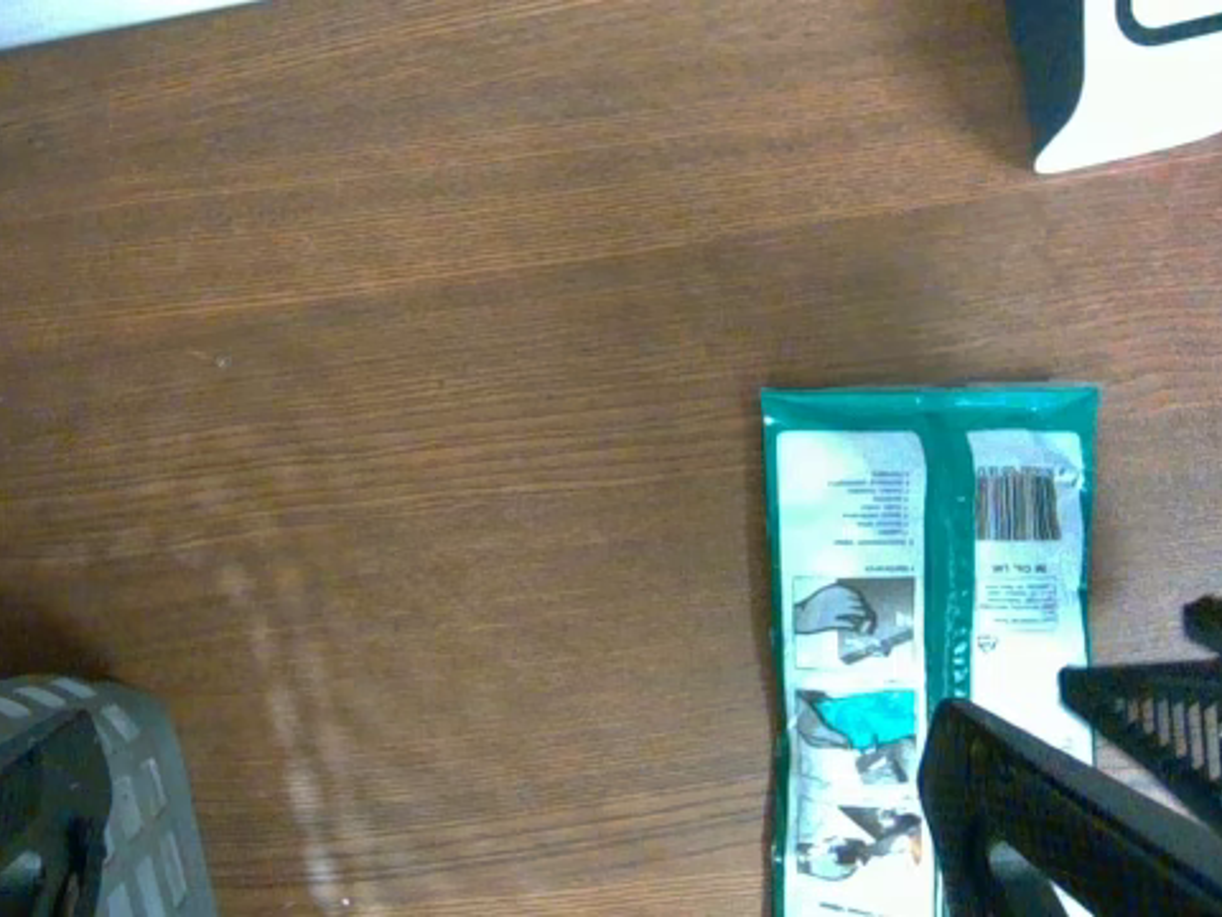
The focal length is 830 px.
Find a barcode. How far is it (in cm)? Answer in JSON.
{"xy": [1017, 500], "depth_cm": 34.6}
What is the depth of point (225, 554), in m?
0.387
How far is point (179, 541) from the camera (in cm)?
38.8
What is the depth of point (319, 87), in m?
0.392
